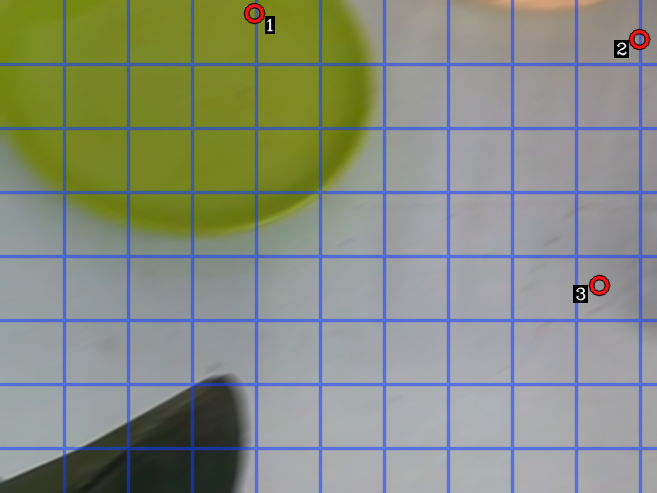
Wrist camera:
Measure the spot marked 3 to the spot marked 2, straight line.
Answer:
0.146 m
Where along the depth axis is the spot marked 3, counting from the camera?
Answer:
0.384 m
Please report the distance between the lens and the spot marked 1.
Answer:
0.407 m
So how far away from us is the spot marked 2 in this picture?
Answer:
0.443 m
